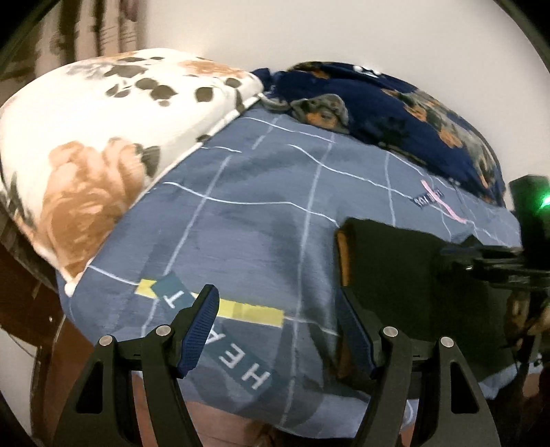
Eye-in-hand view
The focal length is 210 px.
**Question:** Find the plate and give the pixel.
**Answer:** There isn't a plate in this view.

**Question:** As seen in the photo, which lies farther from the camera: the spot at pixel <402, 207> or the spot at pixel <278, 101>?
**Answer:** The spot at pixel <278, 101>

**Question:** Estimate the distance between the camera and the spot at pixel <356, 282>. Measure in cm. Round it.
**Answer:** Approximately 16 cm

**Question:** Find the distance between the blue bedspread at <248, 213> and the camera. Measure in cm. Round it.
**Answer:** Approximately 23 cm

